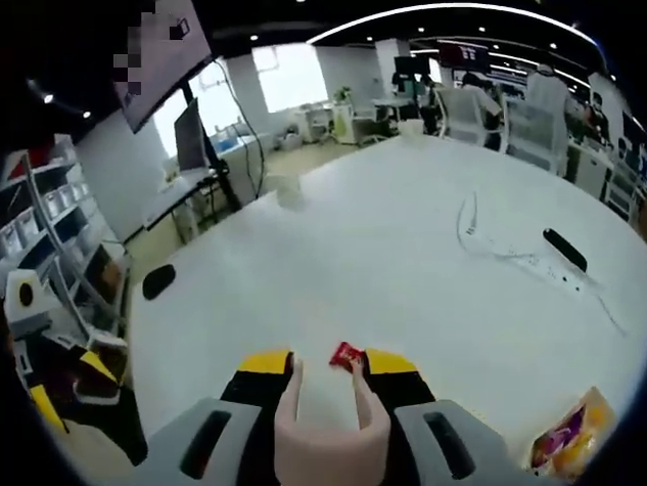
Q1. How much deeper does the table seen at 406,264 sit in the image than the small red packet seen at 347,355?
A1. about 0.090 m

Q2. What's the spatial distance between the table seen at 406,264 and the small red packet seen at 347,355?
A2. about 0.153 m

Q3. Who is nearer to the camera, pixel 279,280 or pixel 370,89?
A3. pixel 279,280

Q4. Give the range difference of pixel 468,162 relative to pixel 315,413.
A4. about 0.359 m

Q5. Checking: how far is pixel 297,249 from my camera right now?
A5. about 0.364 m

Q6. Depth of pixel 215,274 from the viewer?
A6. about 0.363 m

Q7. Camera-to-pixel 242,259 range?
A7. about 0.378 m

